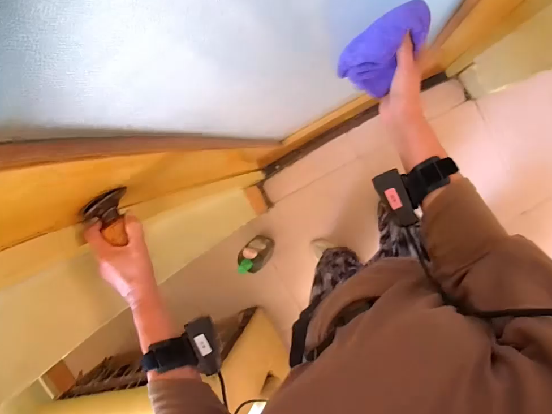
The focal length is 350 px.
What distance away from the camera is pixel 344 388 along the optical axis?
230 millimetres

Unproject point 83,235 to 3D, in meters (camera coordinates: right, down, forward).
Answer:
(-0.246, 0.032, 0.393)

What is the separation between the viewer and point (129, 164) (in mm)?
360

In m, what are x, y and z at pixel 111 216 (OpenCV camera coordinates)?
(-0.212, 0.009, 0.412)

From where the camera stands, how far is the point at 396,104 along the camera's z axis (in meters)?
0.385

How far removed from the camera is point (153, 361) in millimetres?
363

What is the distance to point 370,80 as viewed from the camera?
1.395 ft

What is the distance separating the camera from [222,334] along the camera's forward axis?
3.900 ft

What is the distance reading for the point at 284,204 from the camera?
1.330 metres

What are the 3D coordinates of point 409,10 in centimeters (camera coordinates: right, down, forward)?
(13.8, -21.8, 31.7)

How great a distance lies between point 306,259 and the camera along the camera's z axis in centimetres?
128.8

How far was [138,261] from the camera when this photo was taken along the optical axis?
1.272ft
